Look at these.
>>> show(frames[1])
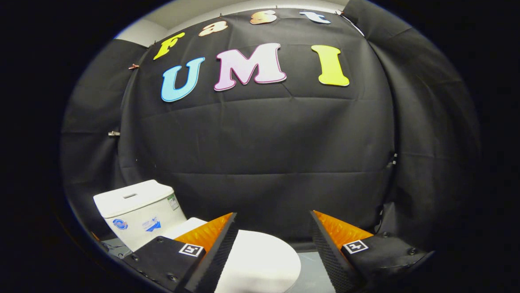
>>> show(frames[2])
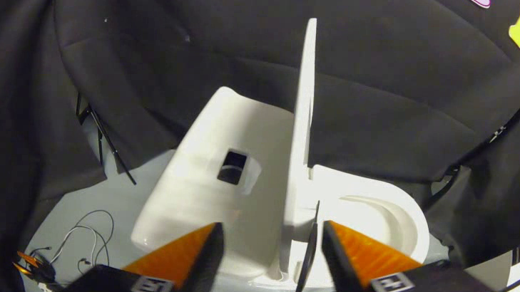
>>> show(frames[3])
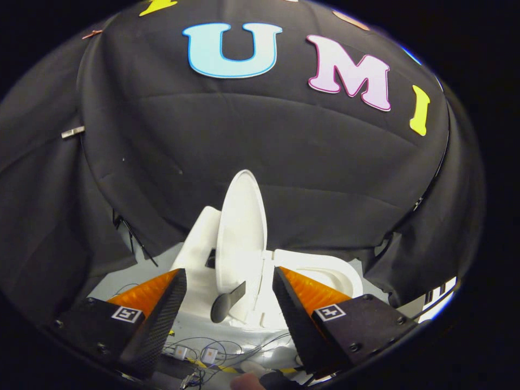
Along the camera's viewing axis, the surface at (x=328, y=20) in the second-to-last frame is 0.498 m out.
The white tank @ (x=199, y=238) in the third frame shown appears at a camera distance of 0.451 m.
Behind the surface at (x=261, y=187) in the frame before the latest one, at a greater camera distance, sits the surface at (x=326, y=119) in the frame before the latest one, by 0.430 m.
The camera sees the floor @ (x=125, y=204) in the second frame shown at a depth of 0.893 m.
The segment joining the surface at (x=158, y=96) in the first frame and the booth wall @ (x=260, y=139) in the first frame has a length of 0.765 m.
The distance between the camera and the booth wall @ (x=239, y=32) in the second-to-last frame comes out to 0.561 m.
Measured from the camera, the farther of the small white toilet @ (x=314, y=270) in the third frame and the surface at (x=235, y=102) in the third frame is the small white toilet @ (x=314, y=270) in the third frame.
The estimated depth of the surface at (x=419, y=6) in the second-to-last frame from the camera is 0.392 m.
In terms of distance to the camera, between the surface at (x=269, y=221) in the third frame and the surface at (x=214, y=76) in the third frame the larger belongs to the surface at (x=269, y=221) in the third frame.
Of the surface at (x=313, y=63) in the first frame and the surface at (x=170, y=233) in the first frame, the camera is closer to the surface at (x=170, y=233) in the first frame.
